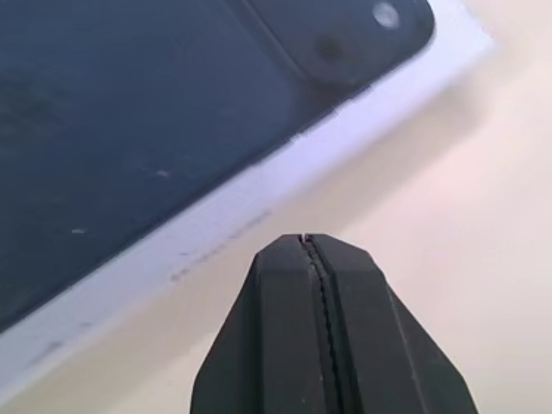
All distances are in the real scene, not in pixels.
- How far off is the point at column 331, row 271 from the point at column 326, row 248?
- 8 millimeters
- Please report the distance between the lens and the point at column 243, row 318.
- 74 millimeters
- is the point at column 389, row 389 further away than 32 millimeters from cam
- yes
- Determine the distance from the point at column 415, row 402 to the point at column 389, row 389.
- 3 millimeters
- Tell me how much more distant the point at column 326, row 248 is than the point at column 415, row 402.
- 25 millimeters
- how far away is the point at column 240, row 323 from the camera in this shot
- 74 millimeters
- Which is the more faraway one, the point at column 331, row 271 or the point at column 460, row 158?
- the point at column 460, row 158
